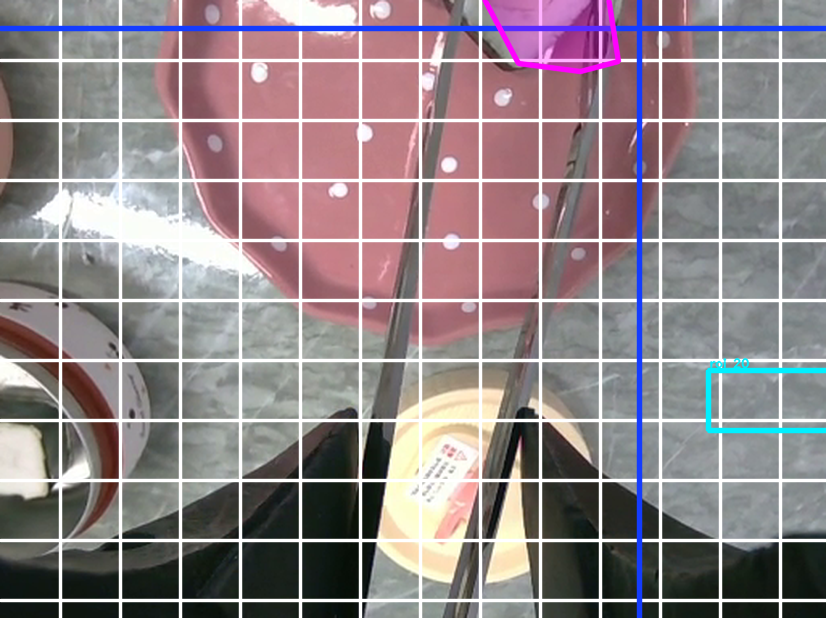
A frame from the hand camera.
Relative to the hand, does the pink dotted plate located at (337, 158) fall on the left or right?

left

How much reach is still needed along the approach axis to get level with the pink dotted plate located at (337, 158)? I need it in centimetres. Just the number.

13.8

